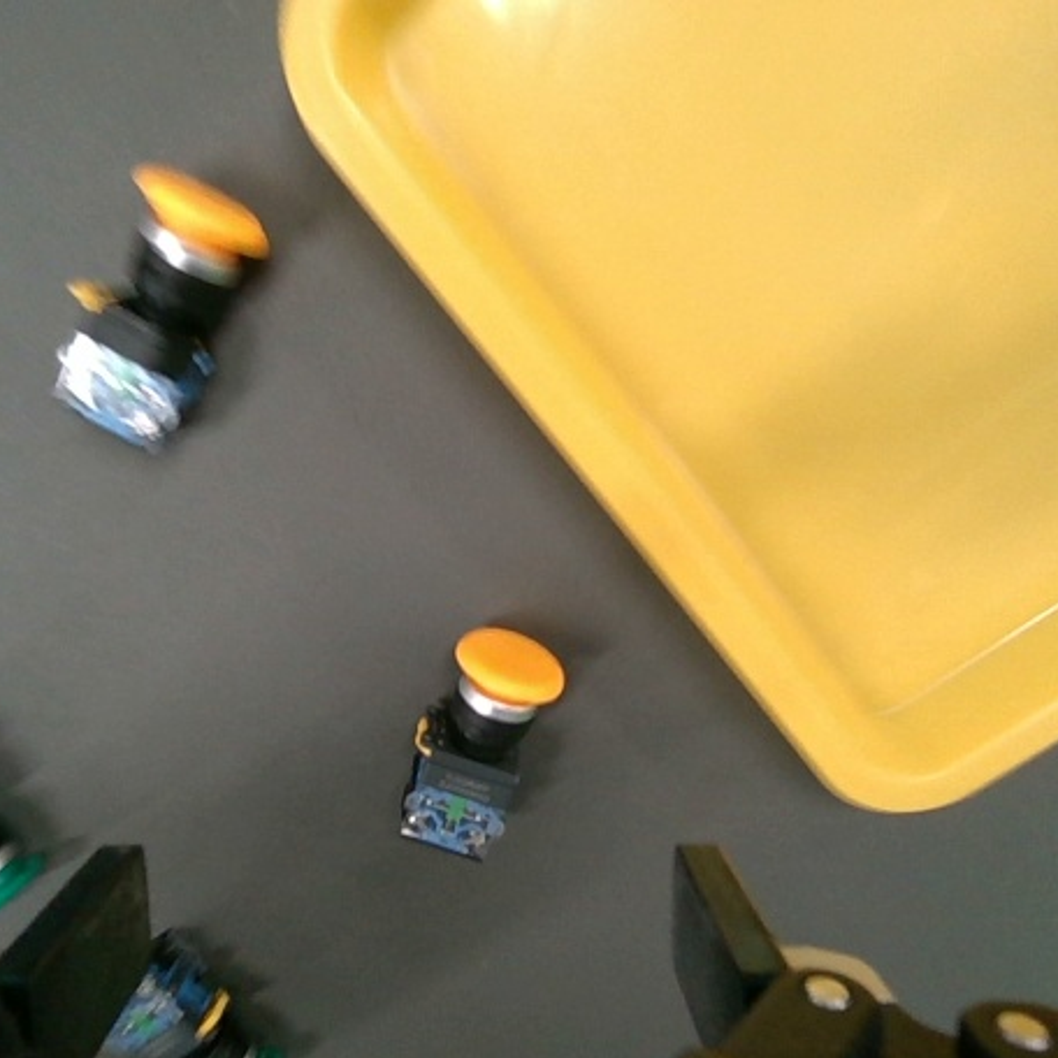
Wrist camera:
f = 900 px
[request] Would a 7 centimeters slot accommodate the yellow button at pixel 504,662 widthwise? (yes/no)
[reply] yes
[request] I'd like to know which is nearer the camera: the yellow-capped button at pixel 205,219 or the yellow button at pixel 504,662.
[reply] the yellow-capped button
